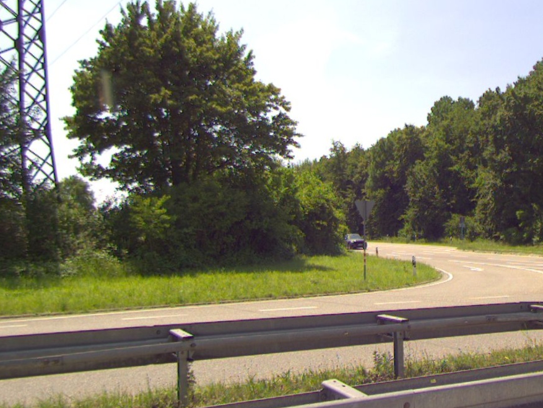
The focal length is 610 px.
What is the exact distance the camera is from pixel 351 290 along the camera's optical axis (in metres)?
17.8

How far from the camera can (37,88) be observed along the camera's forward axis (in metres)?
30.1

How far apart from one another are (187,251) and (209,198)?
228cm

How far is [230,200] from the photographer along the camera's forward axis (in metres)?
24.8

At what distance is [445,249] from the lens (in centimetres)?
4960

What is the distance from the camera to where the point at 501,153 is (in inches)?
2561

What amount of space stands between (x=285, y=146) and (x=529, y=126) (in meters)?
45.9

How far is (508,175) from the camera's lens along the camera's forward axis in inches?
2552

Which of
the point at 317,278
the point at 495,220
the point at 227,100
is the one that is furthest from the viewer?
the point at 495,220

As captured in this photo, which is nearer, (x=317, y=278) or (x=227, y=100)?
(x=317, y=278)

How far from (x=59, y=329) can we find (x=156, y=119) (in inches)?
774

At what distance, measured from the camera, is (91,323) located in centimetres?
1174

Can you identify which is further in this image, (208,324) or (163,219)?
(163,219)

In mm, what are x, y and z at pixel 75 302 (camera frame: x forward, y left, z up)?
(14681, 4316, -2153)

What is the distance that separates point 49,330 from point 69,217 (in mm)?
13439

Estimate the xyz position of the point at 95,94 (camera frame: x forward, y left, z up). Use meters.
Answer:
(26.49, 6.96, 4.24)

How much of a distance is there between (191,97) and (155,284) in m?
10.0

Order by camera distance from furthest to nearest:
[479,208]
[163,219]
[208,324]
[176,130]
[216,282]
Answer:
1. [479,208]
2. [176,130]
3. [163,219]
4. [216,282]
5. [208,324]

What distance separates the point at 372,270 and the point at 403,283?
3716 mm

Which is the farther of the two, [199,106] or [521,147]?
[521,147]

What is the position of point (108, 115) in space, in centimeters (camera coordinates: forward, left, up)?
(2943, 720, 381)

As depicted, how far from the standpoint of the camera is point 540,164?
63.3m

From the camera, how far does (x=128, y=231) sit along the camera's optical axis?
23.4 metres
